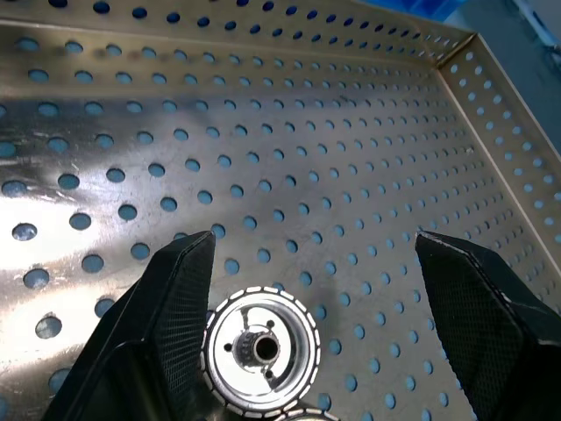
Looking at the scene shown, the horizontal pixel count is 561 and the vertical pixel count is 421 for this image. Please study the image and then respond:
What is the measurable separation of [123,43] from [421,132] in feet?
0.64

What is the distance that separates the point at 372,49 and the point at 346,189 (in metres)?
0.12

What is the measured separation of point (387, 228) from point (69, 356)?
15.0 centimetres

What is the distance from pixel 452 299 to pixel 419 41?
0.778ft

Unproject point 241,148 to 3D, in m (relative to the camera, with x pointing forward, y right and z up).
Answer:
(0.156, -0.017, 0.029)

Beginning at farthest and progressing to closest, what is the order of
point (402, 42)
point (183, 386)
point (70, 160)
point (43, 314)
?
point (402, 42) → point (70, 160) → point (43, 314) → point (183, 386)

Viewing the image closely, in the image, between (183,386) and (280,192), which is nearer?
(183,386)

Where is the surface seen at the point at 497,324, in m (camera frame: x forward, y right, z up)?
(0.064, 0.041, -0.021)

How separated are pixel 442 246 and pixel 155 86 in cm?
12.8

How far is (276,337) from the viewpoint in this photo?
0.387 ft

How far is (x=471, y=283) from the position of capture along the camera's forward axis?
0.07m

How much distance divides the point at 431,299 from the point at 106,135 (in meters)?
0.12

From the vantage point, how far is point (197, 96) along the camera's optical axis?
0.509ft

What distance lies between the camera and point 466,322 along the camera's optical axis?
74mm

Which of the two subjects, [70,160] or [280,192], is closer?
[70,160]

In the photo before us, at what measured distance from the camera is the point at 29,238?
0.10 m

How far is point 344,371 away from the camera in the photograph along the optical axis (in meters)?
0.14

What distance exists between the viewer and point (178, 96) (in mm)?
150

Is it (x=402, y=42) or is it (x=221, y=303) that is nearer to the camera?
(x=221, y=303)

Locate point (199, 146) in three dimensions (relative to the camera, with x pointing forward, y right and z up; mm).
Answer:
(146, -33, 28)

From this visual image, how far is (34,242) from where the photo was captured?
0.10 metres

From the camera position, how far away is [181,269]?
0.07 m

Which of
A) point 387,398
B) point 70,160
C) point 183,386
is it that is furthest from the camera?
point 387,398
